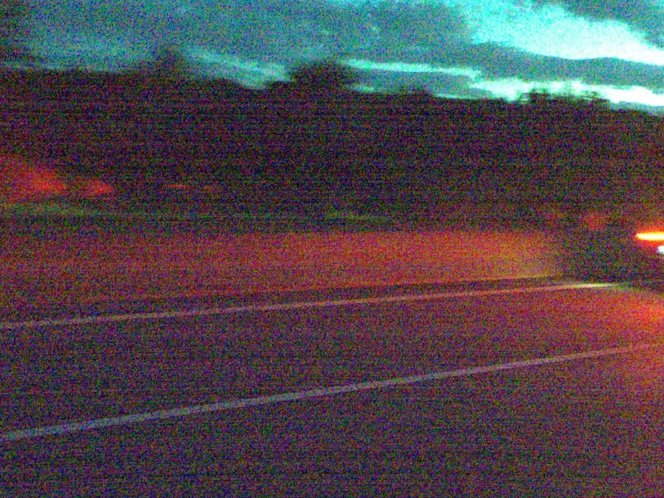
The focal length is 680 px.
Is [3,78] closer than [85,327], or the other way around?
[85,327]

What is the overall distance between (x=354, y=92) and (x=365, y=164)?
483 centimetres

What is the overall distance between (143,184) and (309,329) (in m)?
37.2

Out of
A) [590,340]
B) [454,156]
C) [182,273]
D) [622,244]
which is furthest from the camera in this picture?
[454,156]

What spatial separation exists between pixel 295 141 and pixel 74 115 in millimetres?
17771

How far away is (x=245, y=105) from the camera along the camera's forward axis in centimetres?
4835

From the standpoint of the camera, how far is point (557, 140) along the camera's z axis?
54402 mm

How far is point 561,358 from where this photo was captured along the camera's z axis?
6291 mm

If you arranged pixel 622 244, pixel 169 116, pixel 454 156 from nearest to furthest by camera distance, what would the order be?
1. pixel 622 244
2. pixel 169 116
3. pixel 454 156

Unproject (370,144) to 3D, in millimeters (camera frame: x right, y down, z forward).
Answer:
(2770, -7060, 47537)

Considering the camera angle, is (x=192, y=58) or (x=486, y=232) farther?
(x=192, y=58)

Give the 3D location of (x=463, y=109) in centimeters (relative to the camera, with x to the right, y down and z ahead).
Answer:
(1038, -1056, 5291)

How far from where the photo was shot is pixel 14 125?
47673 mm

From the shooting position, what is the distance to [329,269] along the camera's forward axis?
1068 cm

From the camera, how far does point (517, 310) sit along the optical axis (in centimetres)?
895

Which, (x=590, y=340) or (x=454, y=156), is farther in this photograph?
(x=454, y=156)

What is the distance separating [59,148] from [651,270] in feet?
145

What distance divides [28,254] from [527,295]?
689 cm

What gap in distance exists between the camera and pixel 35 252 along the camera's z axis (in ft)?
29.1

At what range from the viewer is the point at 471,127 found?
5334cm

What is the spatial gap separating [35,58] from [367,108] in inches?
871

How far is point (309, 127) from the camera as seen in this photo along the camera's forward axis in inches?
1757

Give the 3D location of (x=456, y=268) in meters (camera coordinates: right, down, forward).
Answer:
(2.16, 0.33, 11.79)
